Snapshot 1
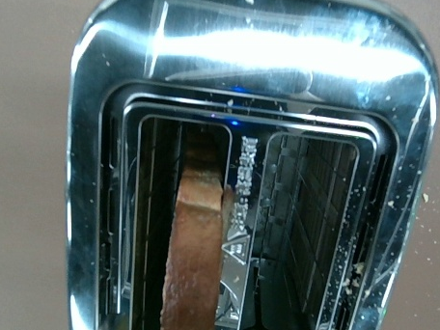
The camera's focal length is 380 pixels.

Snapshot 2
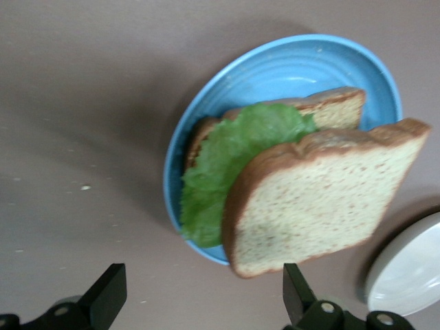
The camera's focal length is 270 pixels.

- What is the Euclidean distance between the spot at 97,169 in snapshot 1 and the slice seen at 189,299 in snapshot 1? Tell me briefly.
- Estimated: 68 millimetres.
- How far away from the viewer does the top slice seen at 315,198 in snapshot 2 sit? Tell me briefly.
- The top slice seen at 315,198 in snapshot 2 sits about 167 millimetres away.
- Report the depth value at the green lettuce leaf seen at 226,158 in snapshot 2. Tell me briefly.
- About 171 millimetres from the camera.
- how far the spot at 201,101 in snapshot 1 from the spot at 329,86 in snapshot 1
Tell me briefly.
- They're about 48 millimetres apart.
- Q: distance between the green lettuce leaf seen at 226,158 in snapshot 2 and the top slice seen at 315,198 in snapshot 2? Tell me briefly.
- I get 62 millimetres.
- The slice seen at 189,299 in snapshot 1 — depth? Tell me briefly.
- About 122 millimetres.
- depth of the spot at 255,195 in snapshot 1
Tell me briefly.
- Estimated at 154 millimetres.
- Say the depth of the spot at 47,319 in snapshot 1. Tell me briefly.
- 397 millimetres or so.
